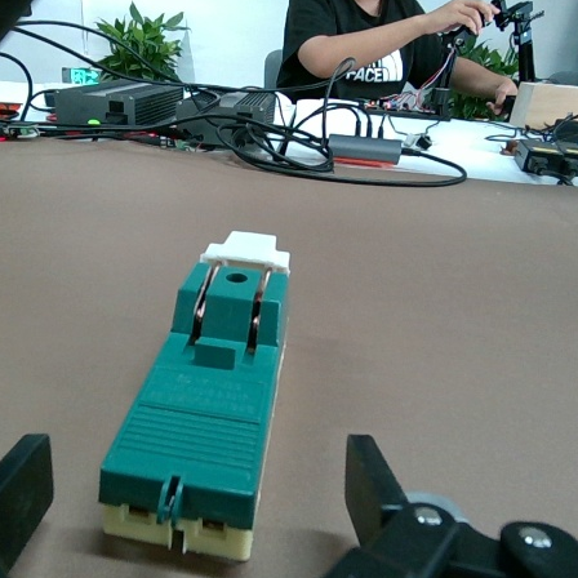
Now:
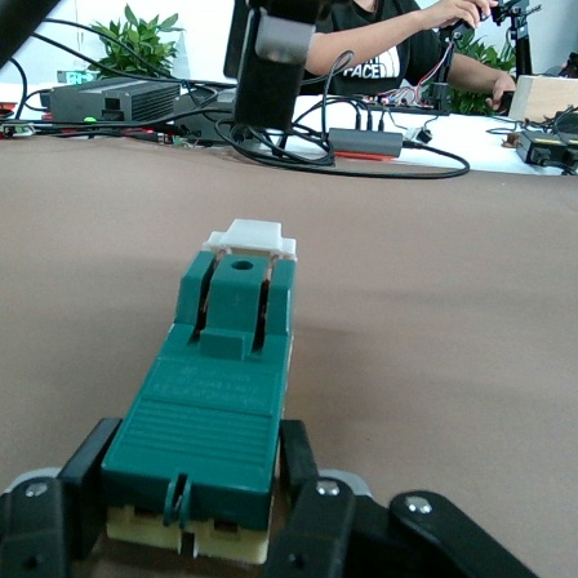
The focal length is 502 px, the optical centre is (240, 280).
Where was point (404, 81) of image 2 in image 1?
[407, 85]
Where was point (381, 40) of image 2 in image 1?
[384, 44]
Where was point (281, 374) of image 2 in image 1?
[270, 384]
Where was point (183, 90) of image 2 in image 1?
[186, 94]
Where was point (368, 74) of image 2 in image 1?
[371, 77]
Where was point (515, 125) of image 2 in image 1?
[515, 132]
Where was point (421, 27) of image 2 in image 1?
[423, 32]
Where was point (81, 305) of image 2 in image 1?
[83, 310]
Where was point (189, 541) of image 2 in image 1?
[178, 538]
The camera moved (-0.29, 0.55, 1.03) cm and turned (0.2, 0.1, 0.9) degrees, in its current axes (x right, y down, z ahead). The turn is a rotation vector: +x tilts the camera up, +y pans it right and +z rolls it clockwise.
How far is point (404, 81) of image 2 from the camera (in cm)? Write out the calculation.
Match in image 1: (407, 85)
Lens distortion: small
With the camera's turn undone = (407, 85) rotated by (-0.2, -0.1, -0.9) degrees = (403, 85)
Disparity in y = 85 − 81 = 4 px, too small to triangulate
Estimated depth ≈ 158.0 cm
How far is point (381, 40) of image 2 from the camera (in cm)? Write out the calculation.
Match in image 1: (384, 44)
Lens distortion: small
With the camera's turn undone = (384, 44) rotated by (-0.2, -0.1, -0.9) degrees = (379, 44)
Disparity in y = 44 − 40 = 4 px, too small to triangulate
Estimated depth ≈ 120.2 cm
